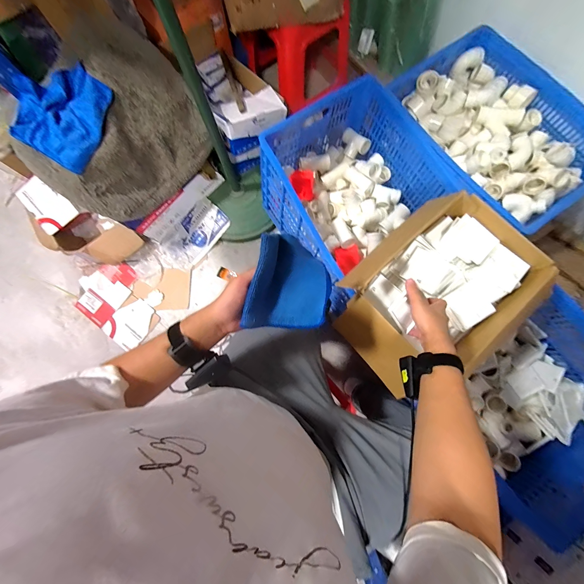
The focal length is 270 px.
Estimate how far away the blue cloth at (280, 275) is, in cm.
41.5
